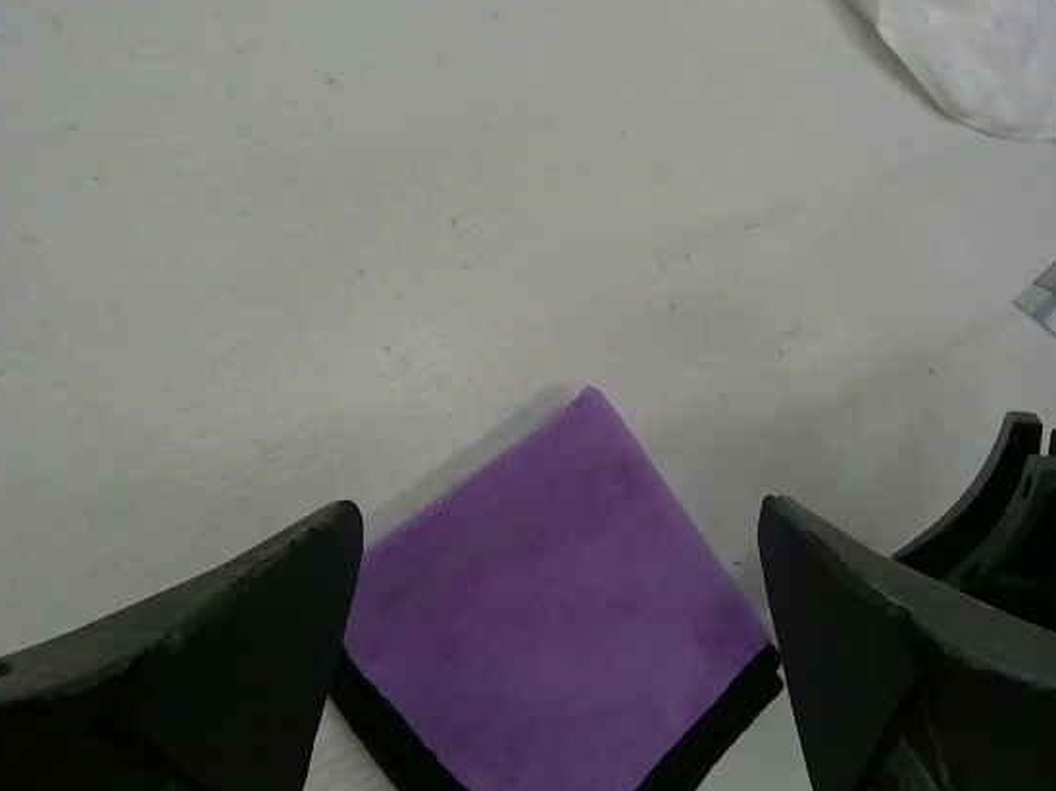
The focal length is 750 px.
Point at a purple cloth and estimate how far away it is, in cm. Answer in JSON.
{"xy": [549, 622], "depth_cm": 27.2}
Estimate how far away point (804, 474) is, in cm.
37.0
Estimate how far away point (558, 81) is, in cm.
34.3
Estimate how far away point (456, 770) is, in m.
0.245
